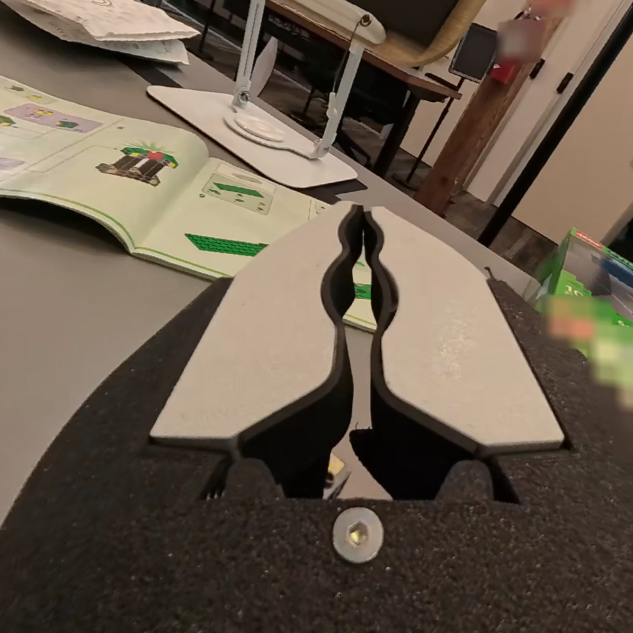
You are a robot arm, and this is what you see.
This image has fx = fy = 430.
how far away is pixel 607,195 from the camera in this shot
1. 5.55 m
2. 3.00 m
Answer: 2
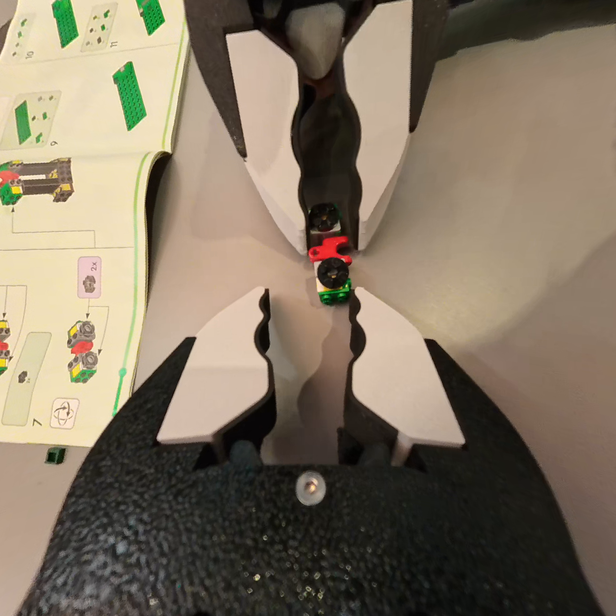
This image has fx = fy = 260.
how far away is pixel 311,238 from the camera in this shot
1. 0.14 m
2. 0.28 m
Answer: 1
